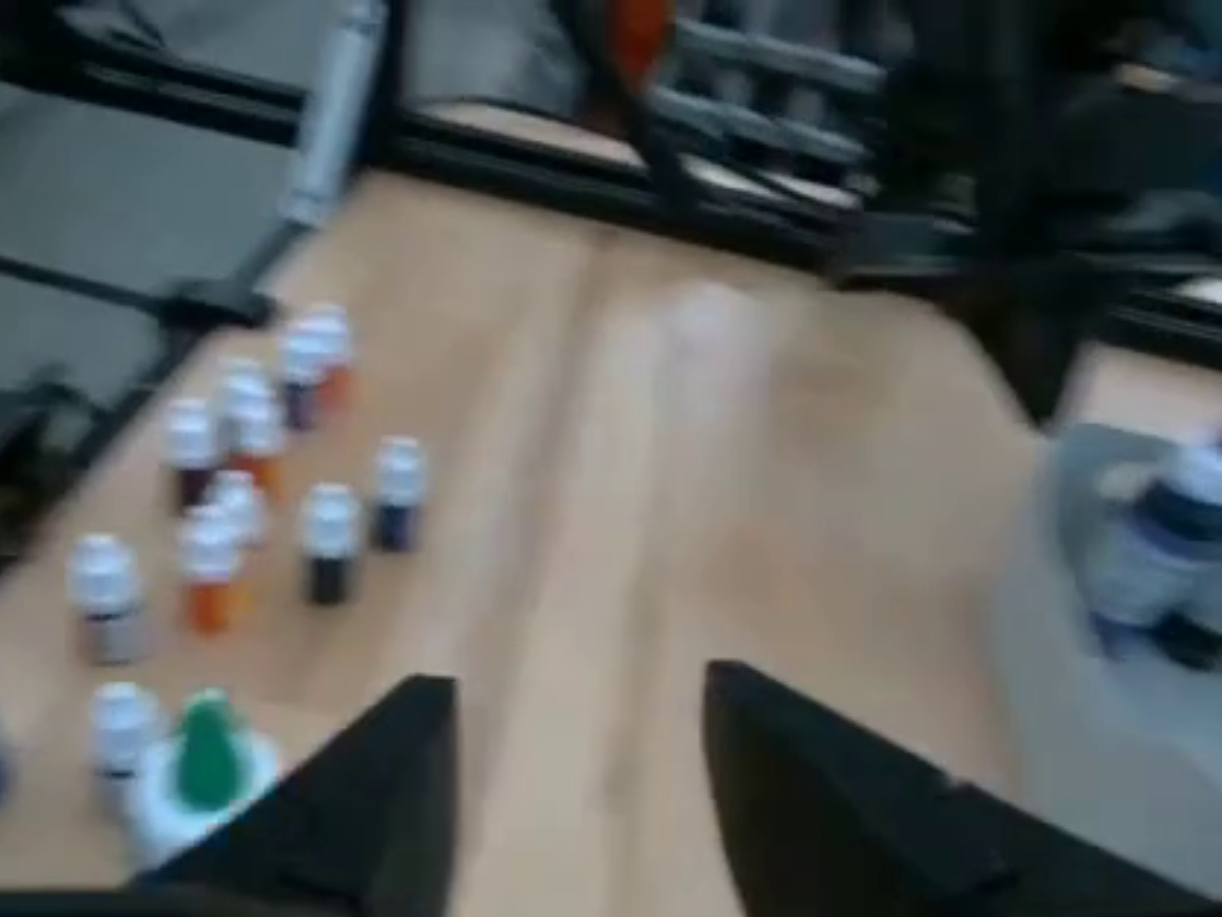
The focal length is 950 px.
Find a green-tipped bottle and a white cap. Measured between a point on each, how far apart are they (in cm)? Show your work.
Green-tipped bottle: pixel (210, 768), depth: about 17.4 cm
White cap: pixel (327, 515), depth: about 32.8 cm
Offset across the image: about 5.0 cm
Depth offset = 32.8 - 17.4 = 15.4 cm
Total distance = sqrt(offset across the image^2 + depth offset^2) = sqrt(5.0^2 + 15.4^2) = 16.2 cm
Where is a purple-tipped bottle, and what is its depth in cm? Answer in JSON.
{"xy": [1164, 542], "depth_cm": 35.2}
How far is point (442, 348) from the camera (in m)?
0.50
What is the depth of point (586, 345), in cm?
52.7
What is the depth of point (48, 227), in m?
2.15
